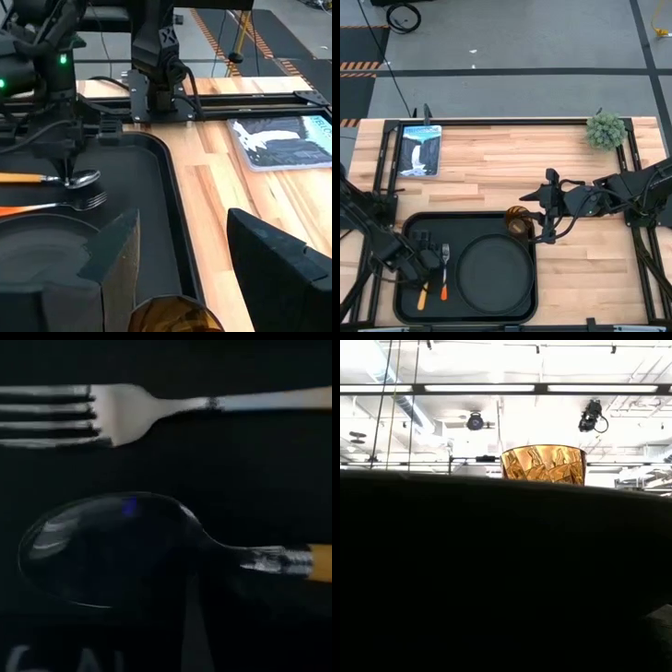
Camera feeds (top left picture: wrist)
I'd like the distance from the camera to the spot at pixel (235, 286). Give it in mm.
~387 millimetres
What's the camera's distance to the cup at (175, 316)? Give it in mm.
~270 millimetres
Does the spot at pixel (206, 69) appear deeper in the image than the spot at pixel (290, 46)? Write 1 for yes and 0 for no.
0
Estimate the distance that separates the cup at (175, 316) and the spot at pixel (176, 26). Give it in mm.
~3621 millimetres
